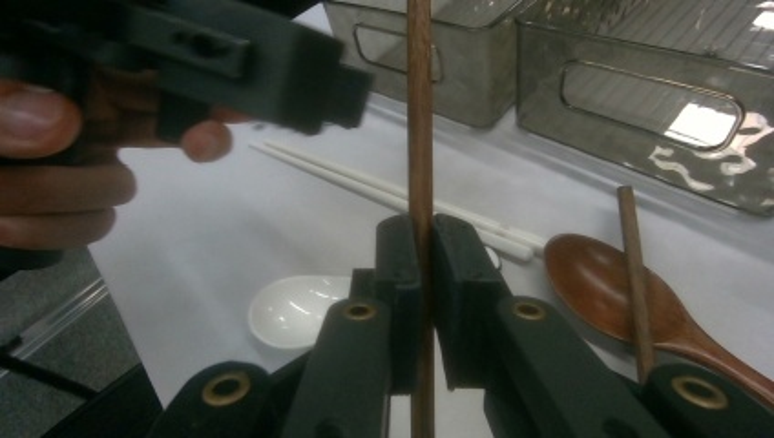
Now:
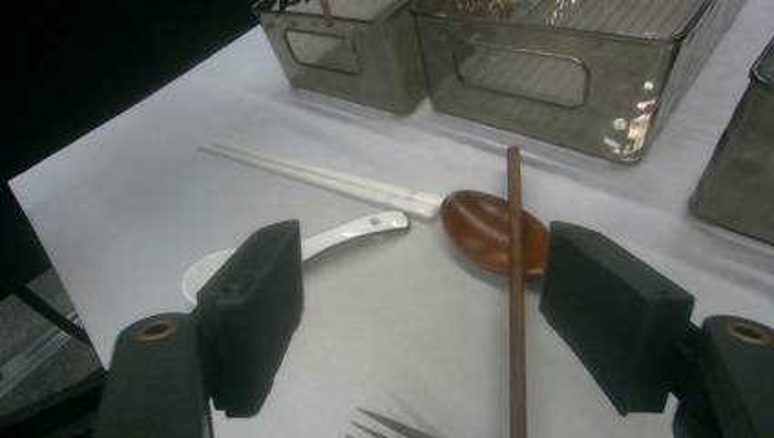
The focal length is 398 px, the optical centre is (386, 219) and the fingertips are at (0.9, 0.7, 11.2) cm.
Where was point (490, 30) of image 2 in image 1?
[613, 51]
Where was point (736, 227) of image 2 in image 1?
out of view
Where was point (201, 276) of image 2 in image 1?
[271, 311]
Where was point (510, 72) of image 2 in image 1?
[624, 97]
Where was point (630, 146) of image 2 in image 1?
[772, 199]
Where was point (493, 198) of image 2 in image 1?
[604, 245]
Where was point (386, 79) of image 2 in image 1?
[470, 90]
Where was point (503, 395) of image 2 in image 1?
out of view
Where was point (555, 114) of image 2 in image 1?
[678, 151]
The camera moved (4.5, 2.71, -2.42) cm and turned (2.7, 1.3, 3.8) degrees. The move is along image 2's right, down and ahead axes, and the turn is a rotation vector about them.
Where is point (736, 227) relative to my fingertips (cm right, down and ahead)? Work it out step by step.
Match in image 1: out of view, so can't triangulate
Depth by eye ≈ 18.2 cm
Right of the camera ≈ 16.2 cm
Down from the camera ≈ 0.4 cm
From the fingertips = (right, down, depth) - fingertips = (16.2, 0.4, 18.2) - (0.9, 0.7, 11.2) = (15.3, -0.3, 7.0) cm
Is that point where the fingertips would close? no
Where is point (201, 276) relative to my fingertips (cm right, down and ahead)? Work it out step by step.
Match in image 1: (271, 311)
Lens distortion: small
Without the rotation = (271, 311) rotated by (-2.7, -1.3, -3.8) degrees = (267, 340)
Parallax in x = 267 - 201 = 66 px
Pixels from centre = 267 - 386 = -119 px
Depth = (focal length · move right - pixels from centre · move ahead) / parallax = (398 · 4.5 - (-119) · (-2.42)) / 66 = (1791 - 287.98) / 66 = 1503.02 / 66 = 22.8 cm
Right of the camera = (x - centre x) · depth / focal length = (201 - 386) · 22.8 / 398 = -10.6 cm
Down from the camera = (y - centre y) · depth / focal length = (276 - 219) · 22.8 / 398 = 3.3 cm
From the fingertips = (right, down, depth) - fingertips = (-10.6, 3.3, 22.8) - (0.9, 0.7, 11.2) = (-11.5, 2.6, 11.6) cm
Is that point where the fingertips would close? no
